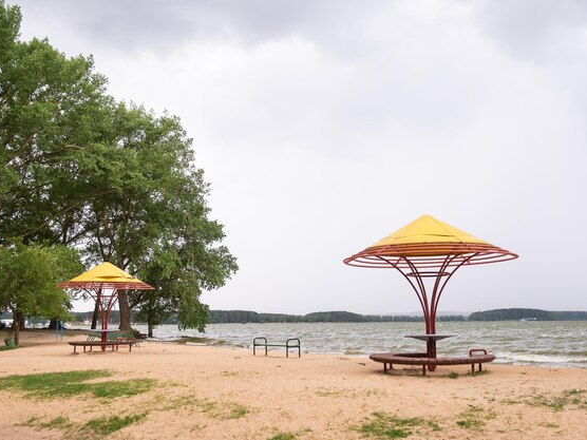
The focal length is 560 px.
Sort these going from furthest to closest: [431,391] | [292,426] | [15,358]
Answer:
[15,358], [431,391], [292,426]

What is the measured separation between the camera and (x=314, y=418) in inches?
307

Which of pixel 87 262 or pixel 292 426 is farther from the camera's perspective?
pixel 87 262

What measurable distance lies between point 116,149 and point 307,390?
28.3 metres

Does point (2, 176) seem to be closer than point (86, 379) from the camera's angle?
No

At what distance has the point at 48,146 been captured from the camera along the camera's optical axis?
32.9 metres

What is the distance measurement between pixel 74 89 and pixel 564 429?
3509 cm

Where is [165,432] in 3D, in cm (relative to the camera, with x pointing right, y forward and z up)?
(-174, 753, -287)

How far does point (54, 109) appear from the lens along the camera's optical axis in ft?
104

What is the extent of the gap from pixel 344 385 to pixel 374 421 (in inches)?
128

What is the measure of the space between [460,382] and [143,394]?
6251 mm

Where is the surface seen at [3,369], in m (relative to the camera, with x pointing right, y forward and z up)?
(-7.87, 15.09, -4.07)

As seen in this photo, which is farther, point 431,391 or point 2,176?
point 2,176

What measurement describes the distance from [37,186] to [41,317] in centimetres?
1217

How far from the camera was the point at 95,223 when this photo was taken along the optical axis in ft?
139

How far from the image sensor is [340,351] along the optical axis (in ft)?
104

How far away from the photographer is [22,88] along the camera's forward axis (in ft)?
103

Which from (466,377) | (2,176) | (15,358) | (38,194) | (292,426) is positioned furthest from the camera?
(38,194)

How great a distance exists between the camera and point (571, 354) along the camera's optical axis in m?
28.5

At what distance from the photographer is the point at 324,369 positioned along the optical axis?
14489 mm

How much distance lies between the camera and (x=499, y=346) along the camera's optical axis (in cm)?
3636

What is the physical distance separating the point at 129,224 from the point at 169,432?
1277 inches

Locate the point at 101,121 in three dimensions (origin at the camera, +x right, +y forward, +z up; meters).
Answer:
(-12.53, 36.37, 6.42)
